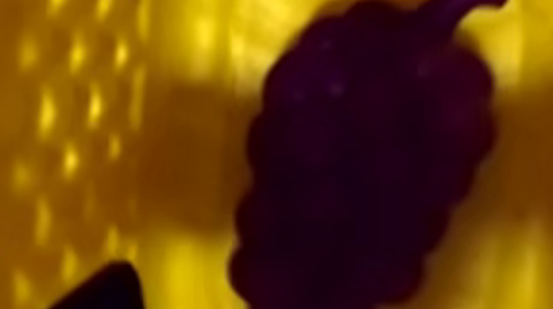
[request] Camera-to-pixel (393, 29) range?
[reply] 20.2 cm.
[request] I need to know if pixel (78, 176) is closer than 23 cm to the camera.
[reply] Yes.
[request] Would you say pixel (397, 250) sits under 50 cm away from the camera?
[reply] Yes.
